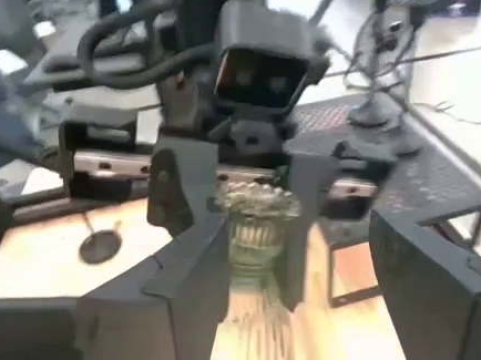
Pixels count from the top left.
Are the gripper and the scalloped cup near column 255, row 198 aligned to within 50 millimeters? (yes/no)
Yes

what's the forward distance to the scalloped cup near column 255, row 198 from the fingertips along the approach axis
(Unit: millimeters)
48 millimeters

